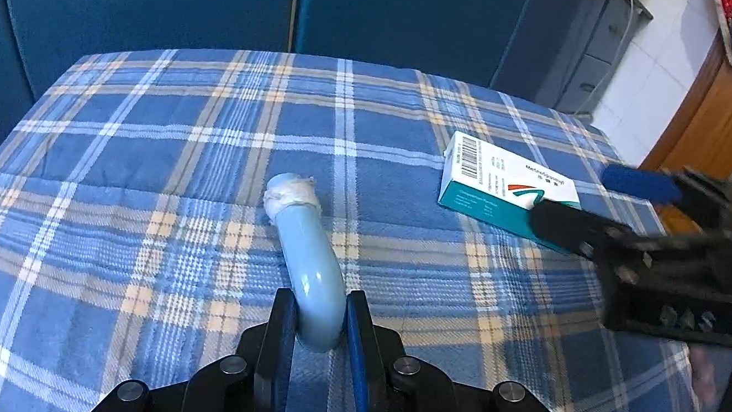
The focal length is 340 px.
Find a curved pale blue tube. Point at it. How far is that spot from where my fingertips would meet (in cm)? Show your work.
Where the fingertips would meet: at (323, 299), depth ~ 13.1 cm
Curved pale blue tube: at (307, 254), depth ~ 11.6 cm
Forward = object depth - fingertip depth = 11.6 - 13.1 = -1.5 cm
Right of the fingertips ~ -0.5 cm
Down from the fingertips ~ -2.0 cm
Straight-line distance = sqrt(forward**2 + right**2 + down**2) = sqrt((-1.5)**2 + (-0.5)**2 + (-2.0)**2) = 2.5 cm
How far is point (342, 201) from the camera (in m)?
0.17
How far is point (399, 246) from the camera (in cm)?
15.2
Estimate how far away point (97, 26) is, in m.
0.30
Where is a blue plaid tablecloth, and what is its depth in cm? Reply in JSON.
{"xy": [166, 143], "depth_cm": 17.7}
